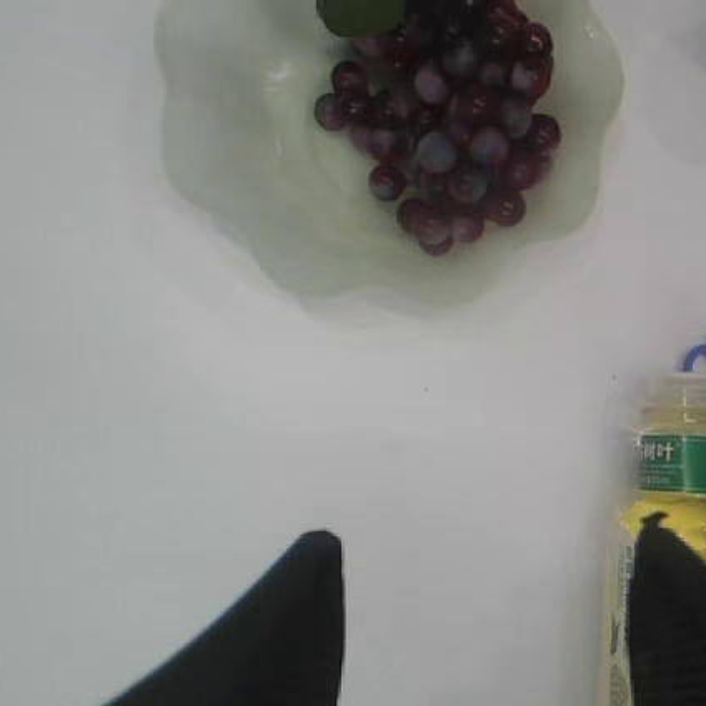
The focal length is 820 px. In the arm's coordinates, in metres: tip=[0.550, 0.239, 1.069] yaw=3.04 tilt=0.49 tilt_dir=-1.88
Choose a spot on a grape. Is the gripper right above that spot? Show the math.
Grape: pixel (327, 109)
Going straight down, the gripper lands at: (414, 500)
Offset right in the picture ≈ -0.050 m
Offset up in the picture ≈ 0.200 m
Picture right, in the arm's axes = (cos(yaw), sin(yaw)) = (cos(3.04), sin(3.04)) = (-0.995, 0.101)
Picture up, in the arm's axes = (-sin(yaw), cos(yaw)) = (-0.101, -0.995)
Move = offset right × picture right + offset up × picture up = -0.050 × (-0.995, 0.101) + 0.200 × (-0.101, -0.995) = (0.030, -0.204) m
Goal = tip + move = (0.550, 0.239) + (0.030, -0.204) = (0.580, 0.035) m
Distance to move = √(0.030² + (-0.204)²) = 0.206 m
Lined up (within 0.02 m)? 0.206 ≥ 0.02, so no
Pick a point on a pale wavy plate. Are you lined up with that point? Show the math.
Pale wavy plate: pixel (245, 62)
Going straight down, the gripper lands at: (414, 500)
Offset right in the picture ≈ -0.091 m
Offset up in the picture ≈ 0.222 m
Picture right, in the arm's axes = (cos(yaw), sin(yaw)) = (cos(3.04), sin(3.04)) = (-0.995, 0.101)
Picture up, in the arm's axes = (-sin(yaw), cos(yaw)) = (-0.101, -0.995)
Move = offset right × picture right + offset up × picture up = -0.091 × (-0.995, 0.101) + 0.222 × (-0.101, -0.995) = (0.068, -0.230) m
Goal = tip + move = (0.550, 0.239) + (0.068, -0.230) = (0.618, 0.009) m
Distance to move = √(0.068² + (-0.230)²) = 0.240 m
Lined up (within 0.02 m)? 0.240 ≥ 0.02, so no
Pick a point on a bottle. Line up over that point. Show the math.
Bottle: pixel (681, 437)
Going straight down, the gripper lands at: (414, 500)
Offset right in the picture ≈ 0.126 m
Offset up in the picture ≈ 0.034 m
Picture right, in the arm's axes = (cos(yaw), sin(yaw)) = (cos(3.04), sin(3.04)) = (-0.995, 0.101)
Picture up, in the arm's axes = (-sin(yaw), cos(yaw)) = (-0.101, -0.995)
Move = offset right × picture right + offset up × picture up = 0.126 × (-0.995, 0.101) + 0.034 × (-0.101, -0.995) = (-0.129, -0.021) m
Goal = tip + move = (0.550, 0.239) + (-0.129, -0.021) = (0.421, 0.218) m
Distance to move = √((-0.129)² + (-0.021)²) = 0.131 m
Lined up before moving (within 0.02 m)? 0.131 ≥ 0.02, so no
